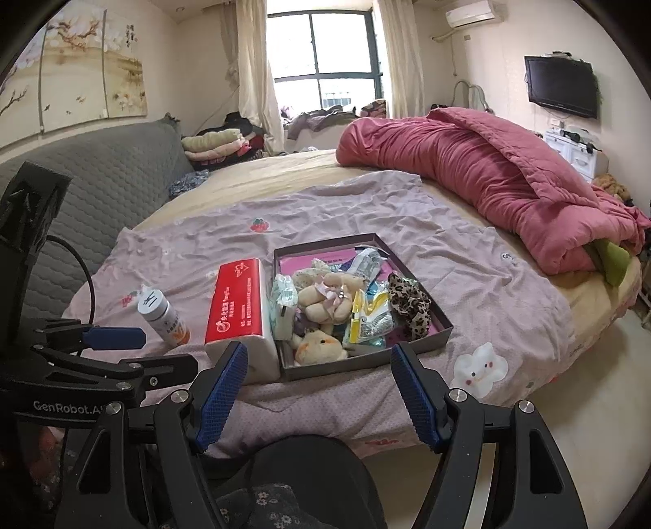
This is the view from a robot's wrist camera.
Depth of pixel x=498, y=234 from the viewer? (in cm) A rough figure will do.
50 cm
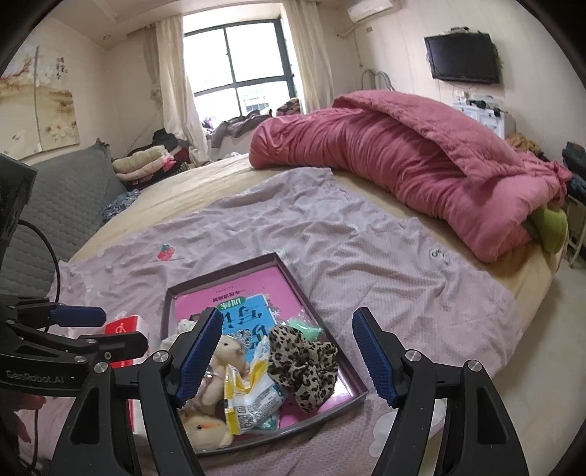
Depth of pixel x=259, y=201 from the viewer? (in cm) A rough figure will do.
72 cm
